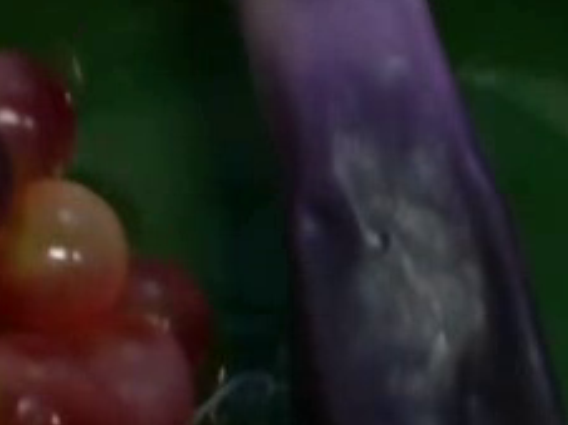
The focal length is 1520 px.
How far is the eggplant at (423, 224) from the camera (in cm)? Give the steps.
True span: about 2.5 cm
Endpoints: (292, 249), (504, 209)
Apparent span = sqrt((504 - 292)^2 + (249 - 209)^2) = 216 px
Distance = focal length * true span / apparent span = 1520 * 2.5 / 216 = 17.6 cm
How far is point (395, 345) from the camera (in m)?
0.172
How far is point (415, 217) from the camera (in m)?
0.176
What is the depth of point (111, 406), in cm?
18.5
